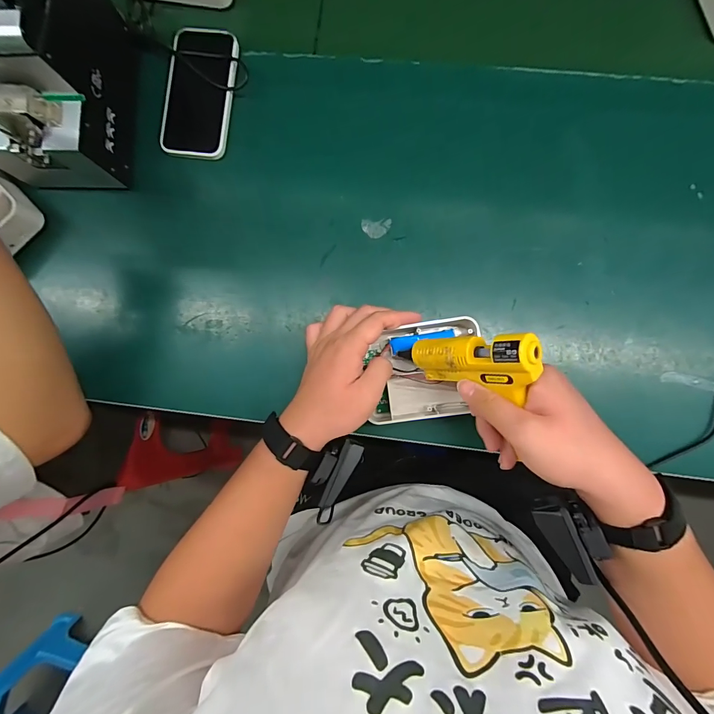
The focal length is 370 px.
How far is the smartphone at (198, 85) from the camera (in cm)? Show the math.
Opposite edges: (209, 29), (191, 158)
True span parallel to the image plane ≈ 15.3 cm
Span in the image = √((209 - 191)² + (158 - 29)²) = 130 px
Depth = focal length · true span / span in the image = 370 · 15.3 / 130 = 43.5 cm
